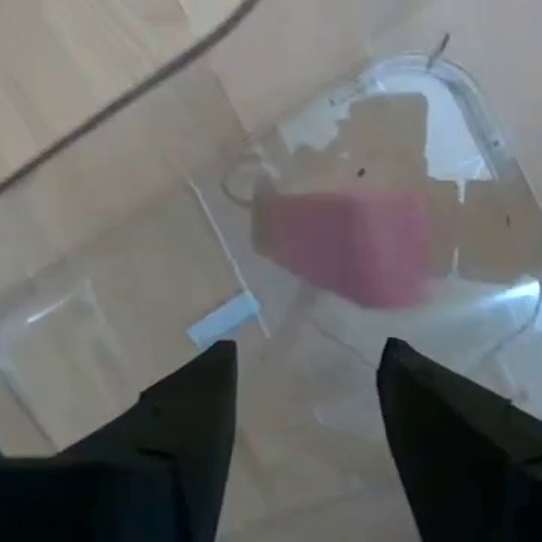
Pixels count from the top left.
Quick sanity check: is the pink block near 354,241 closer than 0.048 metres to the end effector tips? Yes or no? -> no
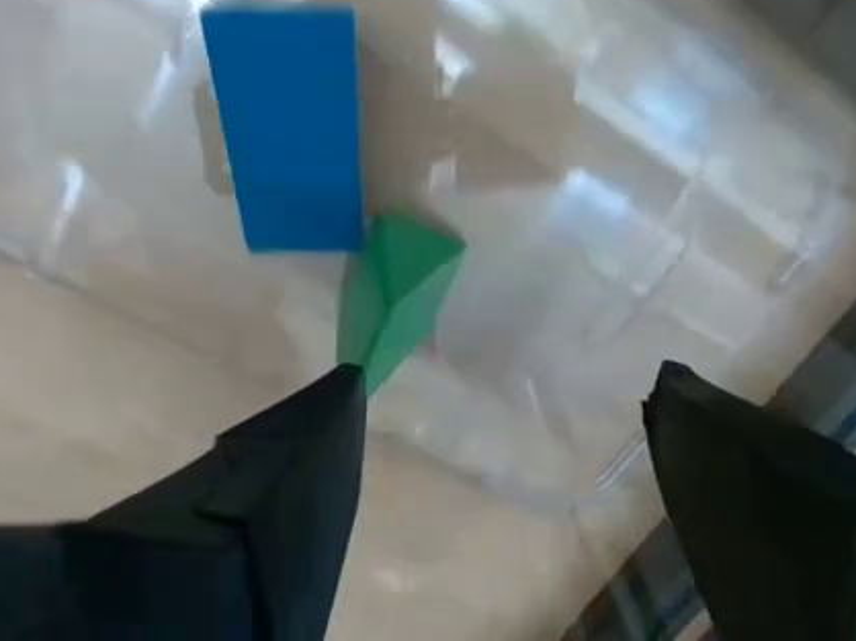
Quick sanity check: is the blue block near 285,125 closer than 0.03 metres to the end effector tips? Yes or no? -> no
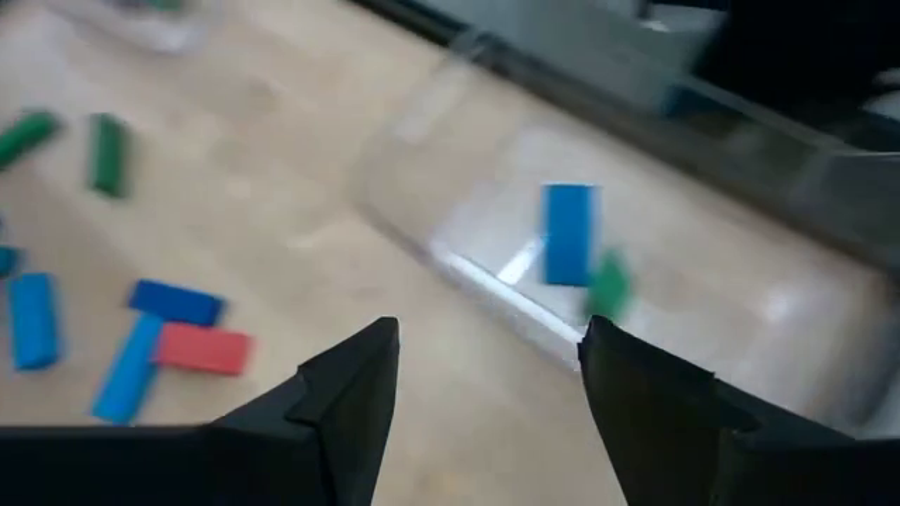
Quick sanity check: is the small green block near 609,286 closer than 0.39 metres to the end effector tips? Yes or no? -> yes
